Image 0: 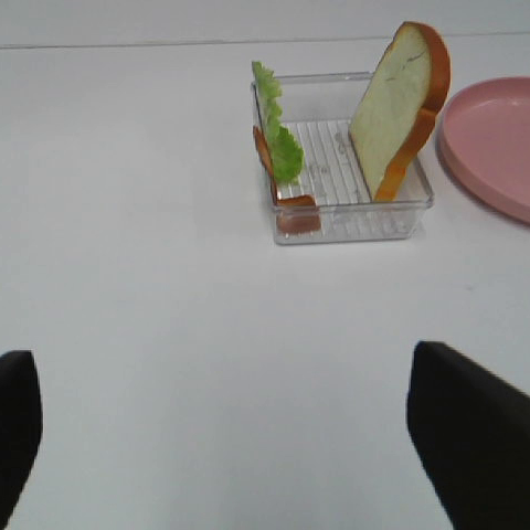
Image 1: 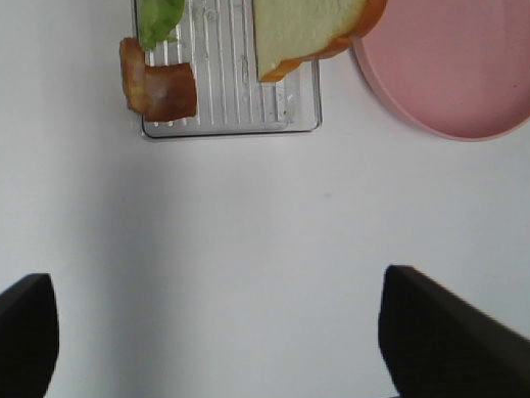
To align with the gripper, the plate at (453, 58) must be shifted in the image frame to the left.
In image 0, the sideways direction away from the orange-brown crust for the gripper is left.
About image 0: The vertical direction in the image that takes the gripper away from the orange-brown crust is down.
